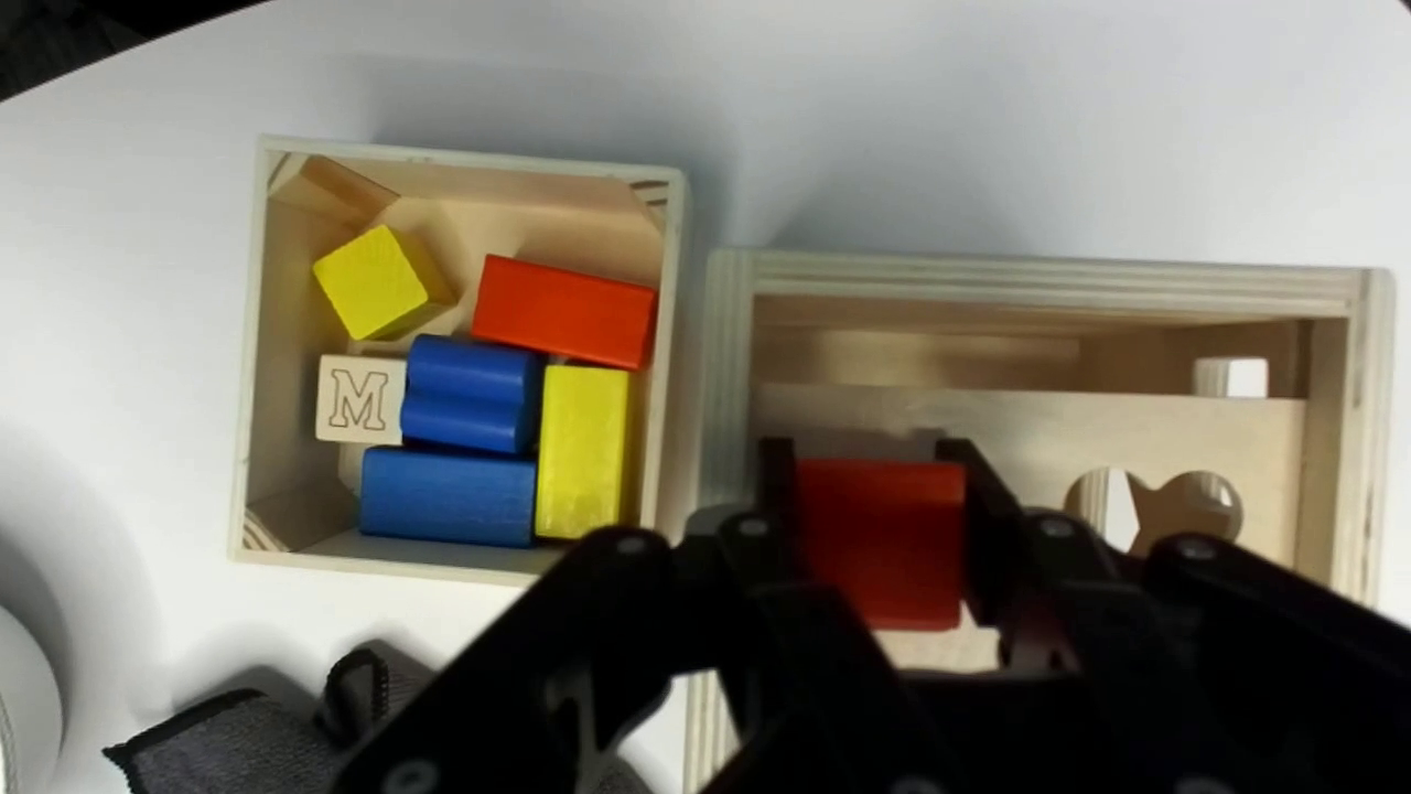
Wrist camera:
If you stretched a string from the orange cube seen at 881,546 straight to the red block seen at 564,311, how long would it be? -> Around 16.6 centimetres.
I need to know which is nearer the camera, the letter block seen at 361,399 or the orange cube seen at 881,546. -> The orange cube.
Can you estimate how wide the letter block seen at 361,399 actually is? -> Around 3.0 centimetres.
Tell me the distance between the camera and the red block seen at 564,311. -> Around 27.8 centimetres.
